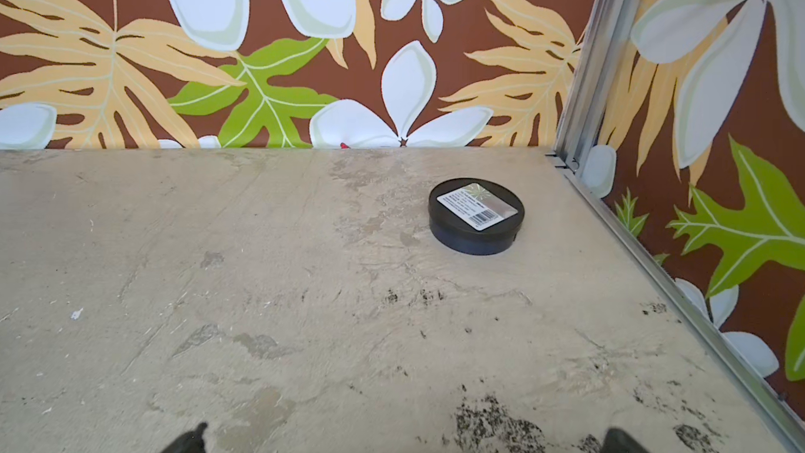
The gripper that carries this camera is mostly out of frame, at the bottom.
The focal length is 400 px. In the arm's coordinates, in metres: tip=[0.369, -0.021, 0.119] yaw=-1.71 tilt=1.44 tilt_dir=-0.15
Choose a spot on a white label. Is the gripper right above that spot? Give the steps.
White label: at (476, 213)
Spot straight below the gripper: below the image
Error right in the image ≈ 0.067 m
Error up in the image ≈ 0.230 m
Image right, in the arm's axes = (cos(yaw), sin(yaw)) = (cos(-1.71), sin(-1.71)) = (-0.139, -0.990)
Image up, in the arm's axes = (-sin(yaw), cos(yaw)) = (0.990, -0.139)
Move = error right × image right + error up × image up = 0.067 × (-0.139, -0.990) + 0.230 × (0.990, -0.139) = (0.218, -0.098) m
Target = tip + move = (0.369, -0.021) + (0.218, -0.098) = (0.587, -0.119) m
Distance to move = √(0.218² + (-0.098)²) = 0.239 m
Lined up (within 0.02 m)? 0.239 ≥ 0.02, so no
